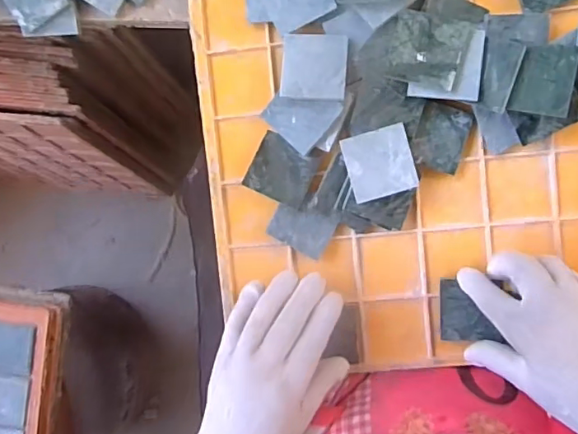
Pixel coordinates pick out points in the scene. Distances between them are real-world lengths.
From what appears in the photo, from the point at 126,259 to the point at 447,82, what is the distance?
77.9 centimetres

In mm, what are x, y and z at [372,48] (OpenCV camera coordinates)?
(62, -125, 389)

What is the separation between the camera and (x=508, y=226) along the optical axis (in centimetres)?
41.5

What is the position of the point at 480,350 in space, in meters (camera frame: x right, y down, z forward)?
(0.143, 0.099, 0.400)

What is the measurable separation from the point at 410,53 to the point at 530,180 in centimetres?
13.9

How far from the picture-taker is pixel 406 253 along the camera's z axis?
430 mm

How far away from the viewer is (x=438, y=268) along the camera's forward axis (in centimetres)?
42.6

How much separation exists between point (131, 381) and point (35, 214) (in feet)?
1.24

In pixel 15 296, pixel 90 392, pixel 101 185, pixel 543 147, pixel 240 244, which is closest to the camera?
pixel 543 147

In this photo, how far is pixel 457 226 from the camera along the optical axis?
42.1 cm

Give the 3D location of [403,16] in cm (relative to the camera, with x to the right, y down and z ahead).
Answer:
(8.1, -14.3, 37.4)

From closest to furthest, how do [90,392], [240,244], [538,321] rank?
[538,321] < [240,244] < [90,392]

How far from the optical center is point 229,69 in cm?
44.3

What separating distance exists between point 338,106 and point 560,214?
191mm

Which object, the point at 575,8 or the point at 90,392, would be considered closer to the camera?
the point at 575,8

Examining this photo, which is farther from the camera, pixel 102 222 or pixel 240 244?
pixel 102 222

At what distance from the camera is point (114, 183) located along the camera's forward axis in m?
0.96

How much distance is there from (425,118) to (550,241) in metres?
0.14

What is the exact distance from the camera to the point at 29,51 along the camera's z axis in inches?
24.84

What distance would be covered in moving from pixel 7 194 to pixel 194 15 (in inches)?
29.32

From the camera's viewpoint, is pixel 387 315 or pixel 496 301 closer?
pixel 496 301

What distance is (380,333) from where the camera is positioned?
44.0 cm

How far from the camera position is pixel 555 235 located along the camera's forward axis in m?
0.41
